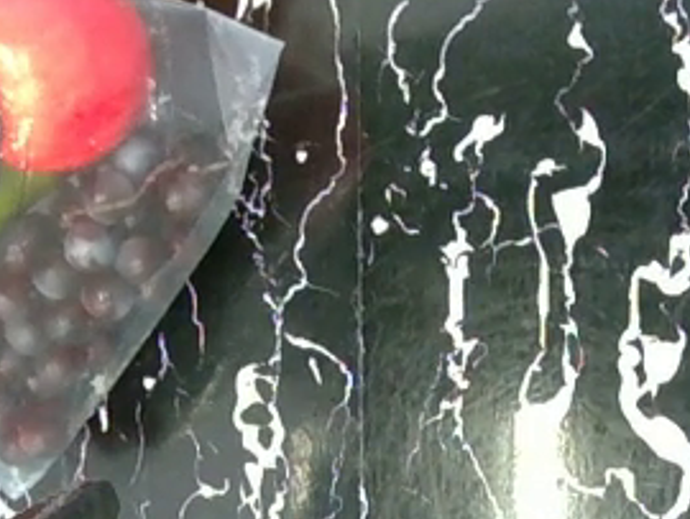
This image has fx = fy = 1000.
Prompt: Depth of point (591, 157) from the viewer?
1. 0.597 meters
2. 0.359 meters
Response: 2

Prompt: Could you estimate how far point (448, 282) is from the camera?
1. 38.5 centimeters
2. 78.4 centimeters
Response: 1

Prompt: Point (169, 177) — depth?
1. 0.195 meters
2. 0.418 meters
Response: 2

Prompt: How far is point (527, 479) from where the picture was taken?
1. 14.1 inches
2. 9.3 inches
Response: 1

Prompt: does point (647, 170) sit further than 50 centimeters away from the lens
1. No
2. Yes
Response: 1

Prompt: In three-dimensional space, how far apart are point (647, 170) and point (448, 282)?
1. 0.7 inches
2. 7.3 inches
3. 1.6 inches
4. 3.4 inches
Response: 4

